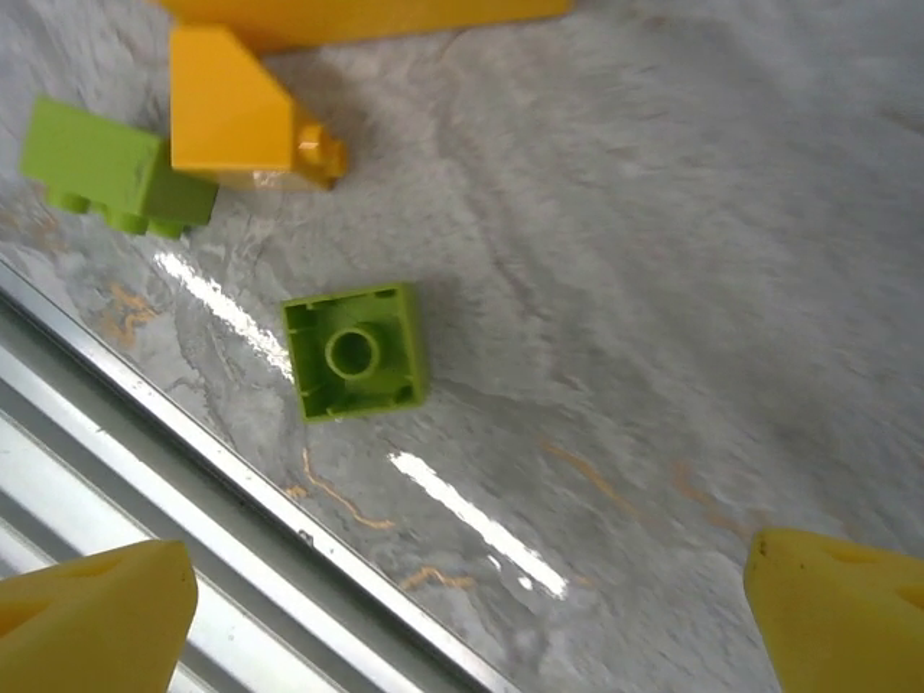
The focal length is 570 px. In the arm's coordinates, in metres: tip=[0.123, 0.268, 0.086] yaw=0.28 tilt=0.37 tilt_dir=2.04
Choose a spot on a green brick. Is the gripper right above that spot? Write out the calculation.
Green brick: pixel (104, 166)
Going straight down, the gripper lands at: (487, 449)
Error right in the picture ≈ -0.086 m
Error up in the picture ≈ 0.076 m
Picture right, in the arm's axes = (cos(yaw), sin(yaw)) = (cos(0.28), sin(0.28)) = (0.961, 0.276)
Picture up, in the arm's axes = (-sin(yaw), cos(yaw)) = (-0.276, 0.961)
Move = error right × picture right + error up × picture up = -0.086 × (0.961, 0.276) + 0.076 × (-0.276, 0.961) = (-0.104, 0.049) m
New position = tip + move = (0.123, 0.268) + (-0.104, 0.049) = (0.019, 0.317) m
Length of the move = √((-0.104)² + 0.049²) = 0.115 m
Lined up (within 0.02 m)? 0.115 ≥ 0.02, so no
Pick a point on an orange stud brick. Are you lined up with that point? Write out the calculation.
Orange stud brick: pixel (241, 133)
Going straight down, the gripper lands at: (487, 449)
Error right in the picture ≈ -0.052 m
Error up in the picture ≈ 0.082 m
Picture right, in the arm's axes = (cos(yaw), sin(yaw)) = (cos(0.28), sin(0.28)) = (0.961, 0.276)
Picture up, in the arm's axes = (-sin(yaw), cos(yaw)) = (-0.276, 0.961)
Move = error right × picture right + error up × picture up = -0.052 × (0.961, 0.276) + 0.082 × (-0.276, 0.961) = (-0.073, 0.064) m
New position = tip + move = (0.123, 0.268) + (-0.073, 0.064) = (0.050, 0.332) m
Length of the move = √((-0.073)² + 0.064²) = 0.097 m
Lined up (within 0.02 m)? 0.097 ≥ 0.02, so no
